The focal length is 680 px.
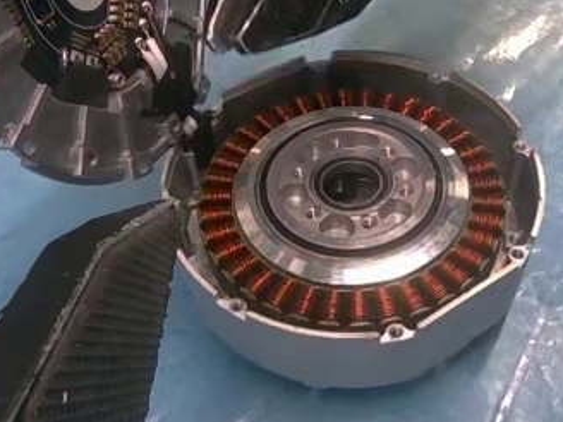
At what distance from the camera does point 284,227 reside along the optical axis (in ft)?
0.54

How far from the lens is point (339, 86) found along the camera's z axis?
0.649ft

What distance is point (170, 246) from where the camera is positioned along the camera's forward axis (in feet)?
0.33

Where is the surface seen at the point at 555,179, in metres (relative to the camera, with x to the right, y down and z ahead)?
(0.086, -0.010, 0.206)

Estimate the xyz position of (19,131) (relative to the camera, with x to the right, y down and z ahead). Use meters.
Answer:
(-0.050, -0.016, 0.134)

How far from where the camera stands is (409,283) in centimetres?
15.2

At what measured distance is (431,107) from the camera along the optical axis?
188mm

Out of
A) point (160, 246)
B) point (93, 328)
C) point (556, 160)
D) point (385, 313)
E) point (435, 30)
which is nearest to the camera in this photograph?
point (93, 328)

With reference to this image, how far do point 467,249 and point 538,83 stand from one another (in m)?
0.11

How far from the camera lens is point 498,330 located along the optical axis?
176 millimetres

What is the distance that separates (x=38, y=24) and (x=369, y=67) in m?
0.09

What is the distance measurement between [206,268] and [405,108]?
0.07 metres

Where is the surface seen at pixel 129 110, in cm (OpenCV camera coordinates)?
(-3.5, -2.4, 16.1)

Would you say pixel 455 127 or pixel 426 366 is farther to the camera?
pixel 455 127

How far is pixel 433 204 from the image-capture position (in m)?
0.16

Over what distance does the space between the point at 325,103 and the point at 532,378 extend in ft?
0.30

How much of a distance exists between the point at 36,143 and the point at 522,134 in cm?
11.6

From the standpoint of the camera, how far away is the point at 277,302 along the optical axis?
153 millimetres

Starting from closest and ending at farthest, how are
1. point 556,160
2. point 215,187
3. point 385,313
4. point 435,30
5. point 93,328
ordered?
point 93,328 < point 385,313 < point 215,187 < point 556,160 < point 435,30

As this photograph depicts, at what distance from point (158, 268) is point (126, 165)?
7.2cm

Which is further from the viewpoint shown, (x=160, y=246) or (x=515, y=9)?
(x=515, y=9)

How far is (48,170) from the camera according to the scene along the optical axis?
0.14 meters
